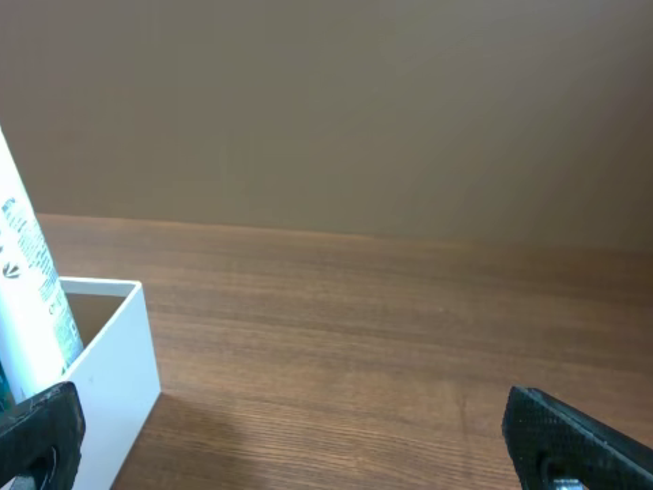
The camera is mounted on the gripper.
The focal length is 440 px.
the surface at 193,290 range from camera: 485 mm
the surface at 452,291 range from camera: 502 mm
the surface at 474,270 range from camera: 550 mm
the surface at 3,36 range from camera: 550 mm
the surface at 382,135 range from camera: 565 mm
